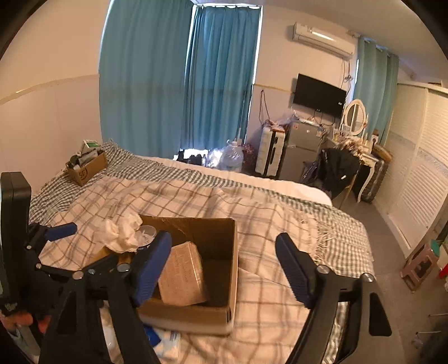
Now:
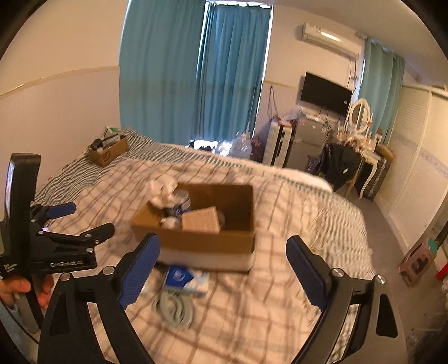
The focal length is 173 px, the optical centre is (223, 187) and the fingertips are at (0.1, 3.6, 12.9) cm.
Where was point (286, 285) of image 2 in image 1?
[276, 342]
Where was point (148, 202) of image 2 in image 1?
[105, 246]
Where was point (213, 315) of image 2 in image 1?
out of view
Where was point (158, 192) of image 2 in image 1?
[116, 235]
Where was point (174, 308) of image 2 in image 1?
out of view
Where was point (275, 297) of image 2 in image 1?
[263, 357]
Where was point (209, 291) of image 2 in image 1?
[181, 355]
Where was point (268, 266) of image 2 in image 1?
[255, 320]
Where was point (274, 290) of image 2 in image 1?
[261, 351]
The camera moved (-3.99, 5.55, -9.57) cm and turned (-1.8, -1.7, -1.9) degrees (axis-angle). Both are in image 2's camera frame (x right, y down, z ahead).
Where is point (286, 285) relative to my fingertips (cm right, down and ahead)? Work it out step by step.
In image 1: (276, 342)
Lens distortion: too large to triangulate
Depth by eye ~ 28.8 cm
Right of the camera ~ 12.4 cm
Down from the camera ~ 19.6 cm
Offset = (right, down, depth) - fingertips = (12.4, 19.6, 28.8) - (0.1, 3.6, 12.9) = (12.3, 16.0, 15.9) cm
Between the fingers? no
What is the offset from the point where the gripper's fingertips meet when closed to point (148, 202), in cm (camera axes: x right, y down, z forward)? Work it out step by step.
In image 1: (105, 246)
Lens distortion: too large to triangulate
Depth by eye ~ 34.0 cm
Right of the camera ~ -15.8 cm
Down from the camera ~ 3.1 cm
Offset = (right, down, depth) - fingertips = (-15.8, 3.1, 34.0) - (0.1, 3.6, 12.9) = (-15.9, -0.5, 21.1) cm
Between the fingers? no
